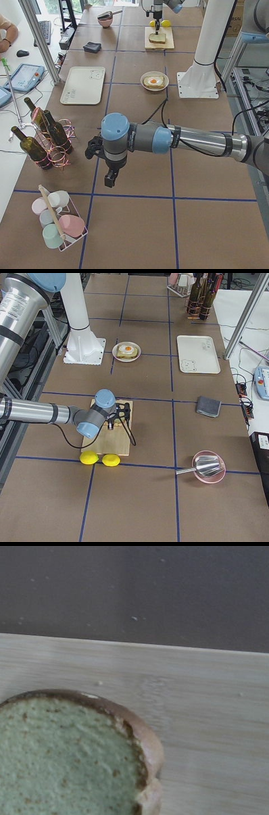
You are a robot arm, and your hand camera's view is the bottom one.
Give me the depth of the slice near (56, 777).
I'd say 16 cm.
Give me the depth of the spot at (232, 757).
I'd say 17 cm.
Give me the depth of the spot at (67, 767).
I'd say 15 cm.
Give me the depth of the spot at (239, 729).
I'd say 17 cm.
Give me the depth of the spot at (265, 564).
I'd say 18 cm.
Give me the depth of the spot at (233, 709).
I'd say 17 cm.
